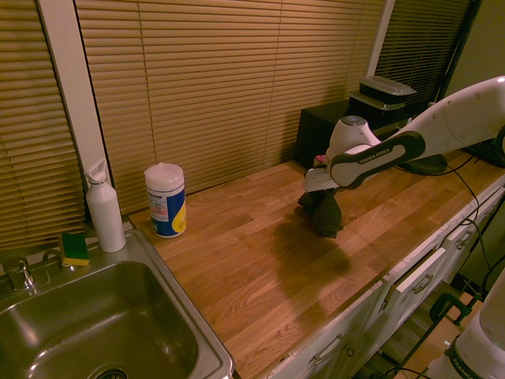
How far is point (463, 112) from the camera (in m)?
0.59
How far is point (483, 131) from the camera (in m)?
0.58
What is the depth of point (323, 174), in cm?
96.4
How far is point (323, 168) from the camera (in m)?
0.96
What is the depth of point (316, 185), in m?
0.99
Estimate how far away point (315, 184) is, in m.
0.99
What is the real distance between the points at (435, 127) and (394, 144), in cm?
8.2
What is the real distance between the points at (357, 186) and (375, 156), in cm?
10.5
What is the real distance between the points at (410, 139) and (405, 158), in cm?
4.2
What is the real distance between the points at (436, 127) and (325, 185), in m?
0.41
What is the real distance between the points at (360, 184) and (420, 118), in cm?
20.5
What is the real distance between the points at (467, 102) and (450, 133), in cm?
6.4
